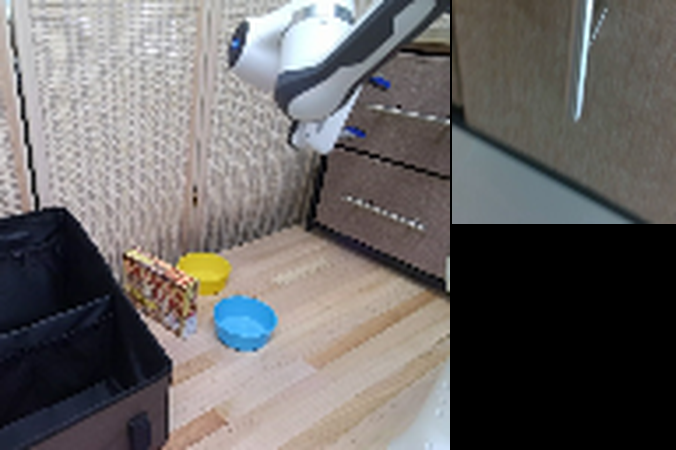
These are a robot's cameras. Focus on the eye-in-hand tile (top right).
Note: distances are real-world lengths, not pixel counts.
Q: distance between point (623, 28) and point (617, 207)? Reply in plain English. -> I get 0.116 m.
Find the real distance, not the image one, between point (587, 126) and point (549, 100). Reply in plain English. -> Around 0.031 m.
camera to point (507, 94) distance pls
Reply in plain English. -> Depth: 0.275 m.
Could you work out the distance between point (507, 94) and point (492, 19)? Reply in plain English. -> The distance is about 0.047 m.
